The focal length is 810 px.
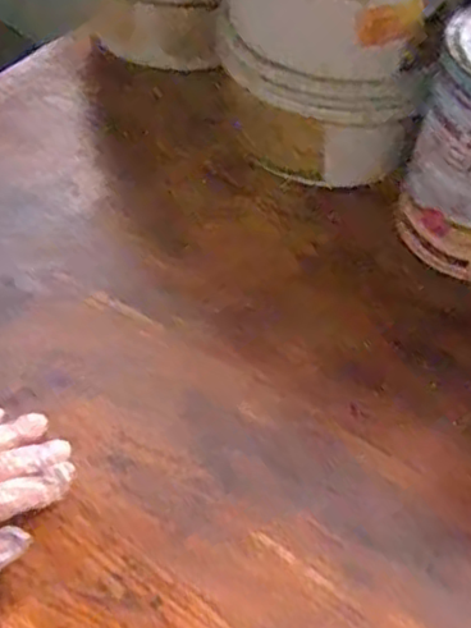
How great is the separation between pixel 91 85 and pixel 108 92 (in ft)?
0.067

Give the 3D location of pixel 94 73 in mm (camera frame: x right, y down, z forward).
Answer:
(-135, -230, 761)

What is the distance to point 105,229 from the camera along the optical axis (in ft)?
2.131

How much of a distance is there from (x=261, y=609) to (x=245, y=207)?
0.324m

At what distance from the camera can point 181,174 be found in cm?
68.8

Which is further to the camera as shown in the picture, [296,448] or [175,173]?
[175,173]

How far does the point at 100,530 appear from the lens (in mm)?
491

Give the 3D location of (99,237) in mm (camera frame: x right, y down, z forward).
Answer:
(-108, -62, 644)

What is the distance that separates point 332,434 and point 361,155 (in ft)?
0.806

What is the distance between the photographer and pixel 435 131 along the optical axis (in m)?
0.567

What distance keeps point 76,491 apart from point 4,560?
2.20 inches

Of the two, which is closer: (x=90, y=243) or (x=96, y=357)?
(x=96, y=357)

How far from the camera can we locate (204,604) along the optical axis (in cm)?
47.6

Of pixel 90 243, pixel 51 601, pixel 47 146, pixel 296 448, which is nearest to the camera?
pixel 51 601

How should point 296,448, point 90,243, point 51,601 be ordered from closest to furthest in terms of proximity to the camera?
point 51,601, point 296,448, point 90,243

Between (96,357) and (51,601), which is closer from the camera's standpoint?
(51,601)

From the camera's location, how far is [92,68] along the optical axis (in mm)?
766

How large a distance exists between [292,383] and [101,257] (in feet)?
0.583

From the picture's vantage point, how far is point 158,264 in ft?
2.061

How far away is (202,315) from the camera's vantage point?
1.994 feet

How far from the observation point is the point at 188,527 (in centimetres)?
50.4

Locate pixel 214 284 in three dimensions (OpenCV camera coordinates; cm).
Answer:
(-1.6, -2.4, 62.6)

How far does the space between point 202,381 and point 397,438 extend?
0.139 metres
